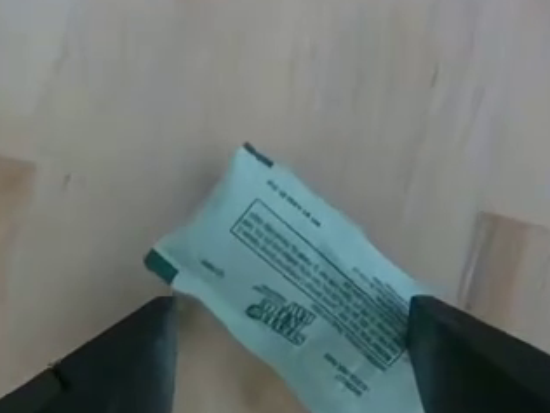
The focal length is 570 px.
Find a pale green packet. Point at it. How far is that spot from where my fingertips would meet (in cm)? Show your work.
Where the fingertips would meet: pixel (307, 327), depth ≈ 10.9 cm
Pale green packet: pixel (268, 257), depth ≈ 11.1 cm
Ahead = object depth - fingertip depth = 11.1 - 10.9 = 0.2 cm
Right of the fingertips ≈ -0.7 cm
Down from the fingertips ≈ -1.3 cm
Straight-line distance = √(ahead² + right² + down²) = √(0.2² + (-0.7)² + (-1.3)²) = 1.5 cm
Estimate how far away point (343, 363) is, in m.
0.110
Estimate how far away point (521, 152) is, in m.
0.116
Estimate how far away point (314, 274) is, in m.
0.111
